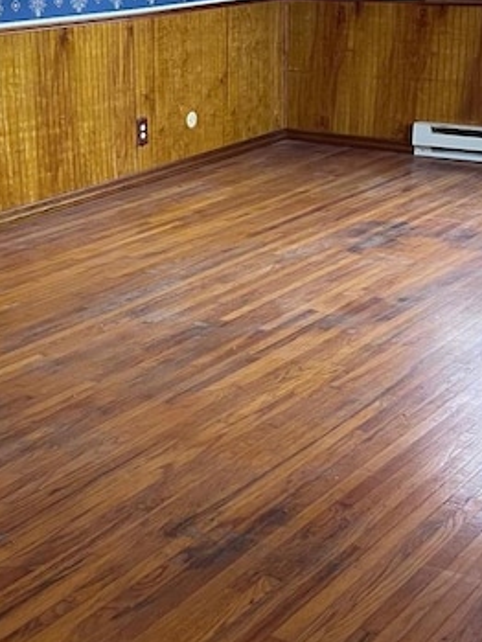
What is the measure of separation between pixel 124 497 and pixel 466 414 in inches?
41.2

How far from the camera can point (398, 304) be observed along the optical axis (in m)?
4.36

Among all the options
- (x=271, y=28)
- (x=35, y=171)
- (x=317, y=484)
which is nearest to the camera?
(x=317, y=484)

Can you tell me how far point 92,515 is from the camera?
2.84 meters

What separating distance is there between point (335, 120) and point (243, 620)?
5.19m

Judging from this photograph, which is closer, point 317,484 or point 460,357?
point 317,484

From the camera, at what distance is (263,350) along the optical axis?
154 inches

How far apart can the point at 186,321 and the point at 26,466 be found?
1210 mm

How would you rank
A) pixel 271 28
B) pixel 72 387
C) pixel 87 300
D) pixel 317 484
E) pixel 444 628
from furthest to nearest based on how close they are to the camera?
pixel 271 28 > pixel 87 300 > pixel 72 387 > pixel 317 484 > pixel 444 628

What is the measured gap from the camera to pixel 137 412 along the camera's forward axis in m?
3.42

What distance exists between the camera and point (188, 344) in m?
3.96

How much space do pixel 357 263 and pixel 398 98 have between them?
239 cm

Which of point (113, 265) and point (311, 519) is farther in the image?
point (113, 265)

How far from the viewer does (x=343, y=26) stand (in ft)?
23.3

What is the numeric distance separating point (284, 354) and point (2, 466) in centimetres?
111

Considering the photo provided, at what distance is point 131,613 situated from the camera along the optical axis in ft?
8.04

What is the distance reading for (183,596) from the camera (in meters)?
2.51

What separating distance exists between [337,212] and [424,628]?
3.49 metres

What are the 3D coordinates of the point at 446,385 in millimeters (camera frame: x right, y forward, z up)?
(608, 3616, -190)

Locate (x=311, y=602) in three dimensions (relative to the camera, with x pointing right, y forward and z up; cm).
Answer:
(14, 250, -58)

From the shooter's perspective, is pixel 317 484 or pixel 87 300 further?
pixel 87 300

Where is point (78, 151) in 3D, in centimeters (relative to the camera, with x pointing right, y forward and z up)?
(-80, 585, 83)

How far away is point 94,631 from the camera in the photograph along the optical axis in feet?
7.83
